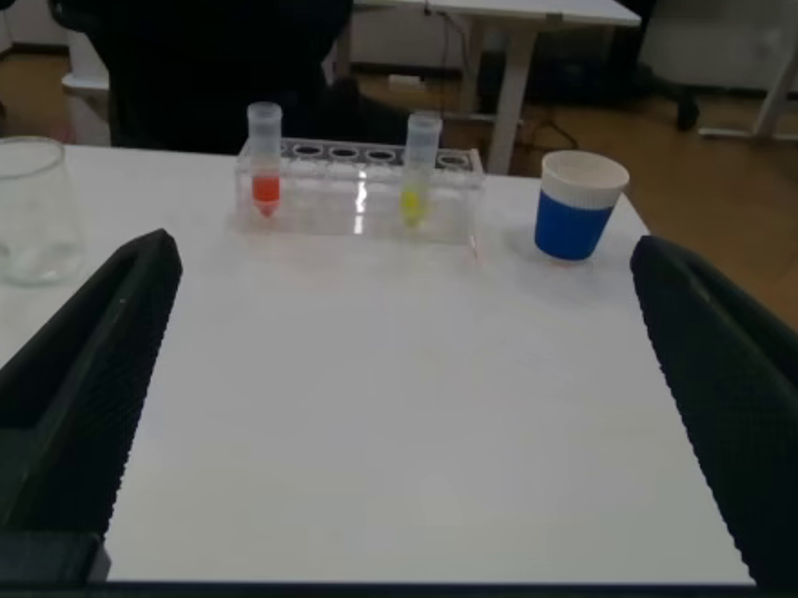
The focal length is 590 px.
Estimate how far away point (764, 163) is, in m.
2.585
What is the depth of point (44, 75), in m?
3.136
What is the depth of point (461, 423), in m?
0.411
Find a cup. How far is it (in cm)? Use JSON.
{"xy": [586, 178], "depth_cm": 55.4}
